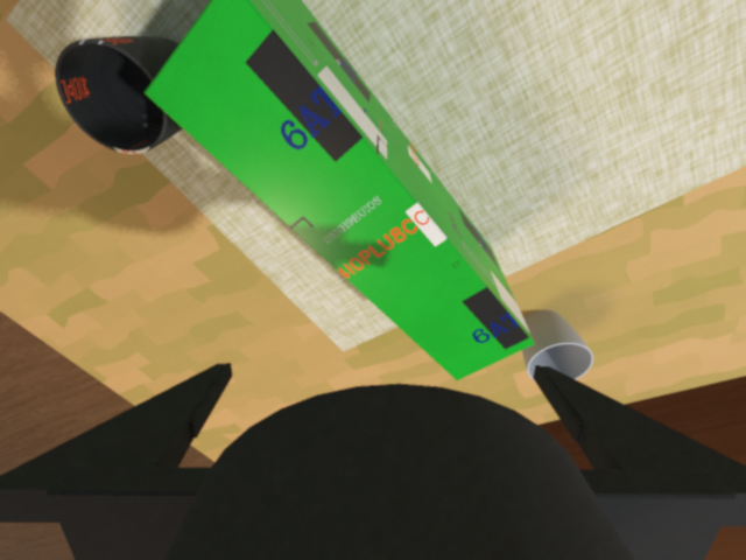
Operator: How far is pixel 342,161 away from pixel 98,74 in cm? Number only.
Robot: 16.5
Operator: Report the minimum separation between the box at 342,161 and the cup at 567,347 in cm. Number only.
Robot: 8.1
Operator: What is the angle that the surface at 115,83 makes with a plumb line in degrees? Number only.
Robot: 3
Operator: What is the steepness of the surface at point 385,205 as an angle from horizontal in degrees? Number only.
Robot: 0
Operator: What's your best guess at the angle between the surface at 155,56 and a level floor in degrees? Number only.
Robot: 89
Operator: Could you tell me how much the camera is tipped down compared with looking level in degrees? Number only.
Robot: 54
